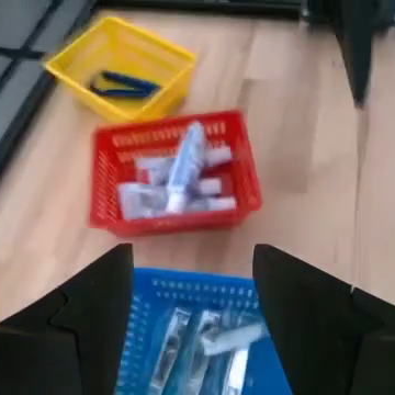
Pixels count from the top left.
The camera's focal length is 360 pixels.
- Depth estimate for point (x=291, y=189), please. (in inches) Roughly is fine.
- It's roughly 15 inches from the lens.
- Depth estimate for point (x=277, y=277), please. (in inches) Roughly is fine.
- It's roughly 4 inches from the lens.
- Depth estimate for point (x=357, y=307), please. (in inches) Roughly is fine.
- It's roughly 3 inches from the lens.
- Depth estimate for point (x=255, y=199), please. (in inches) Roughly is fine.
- It's roughly 12 inches from the lens.
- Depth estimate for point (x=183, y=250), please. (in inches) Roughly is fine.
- It's roughly 14 inches from the lens.
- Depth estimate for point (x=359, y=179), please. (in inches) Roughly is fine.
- It's roughly 15 inches from the lens.
